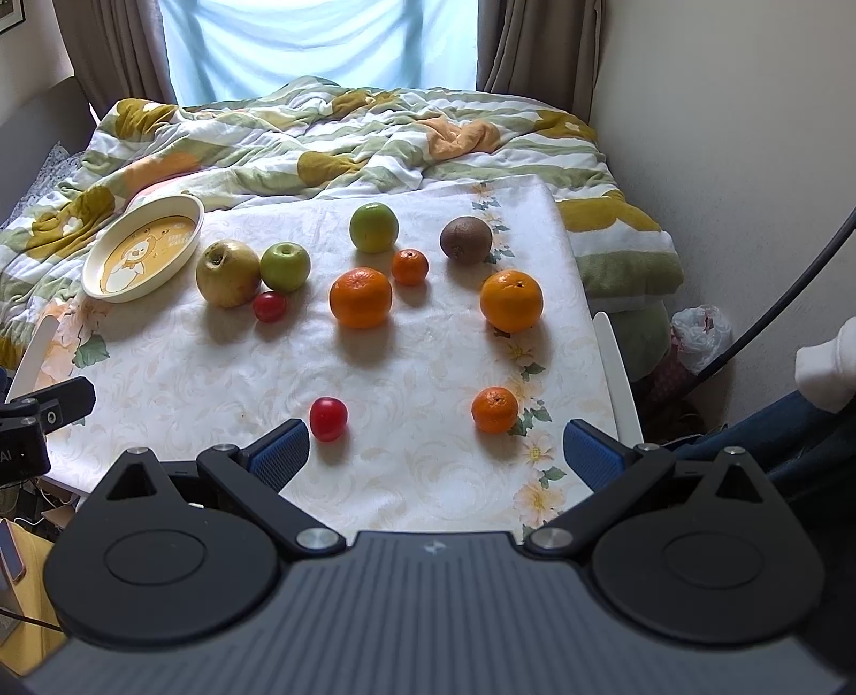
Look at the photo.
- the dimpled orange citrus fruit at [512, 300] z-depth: 33 cm
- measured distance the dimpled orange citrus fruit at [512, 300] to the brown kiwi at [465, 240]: 9 cm
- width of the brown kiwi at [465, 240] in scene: 5 cm
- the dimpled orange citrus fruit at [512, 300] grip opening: 6 cm
